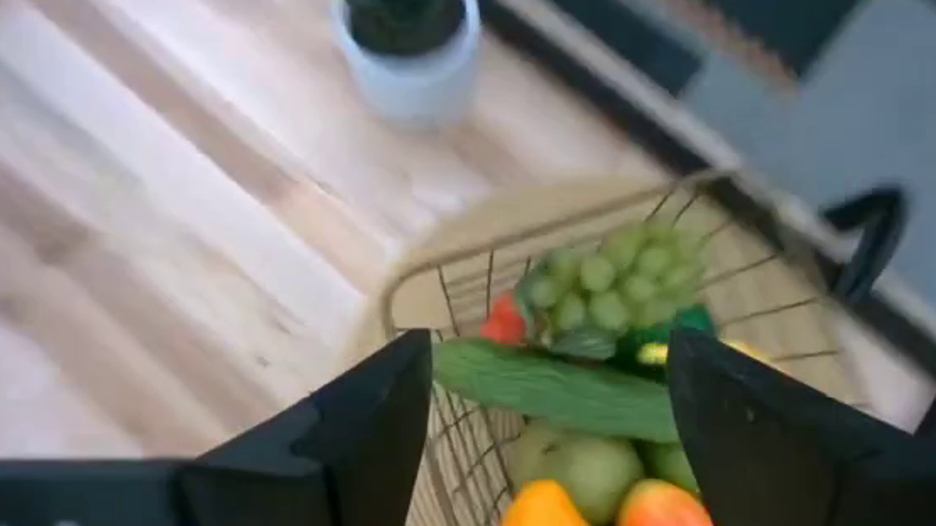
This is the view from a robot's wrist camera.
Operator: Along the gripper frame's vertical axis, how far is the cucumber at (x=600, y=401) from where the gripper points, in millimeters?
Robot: For the arm to point straight at the cucumber at (x=600, y=401), its up/down shift in the end effector's frame is 122 millimeters down.
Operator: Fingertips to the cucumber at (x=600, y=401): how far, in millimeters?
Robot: From the fingertips, the distance to the cucumber at (x=600, y=401) comes to 202 millimeters.
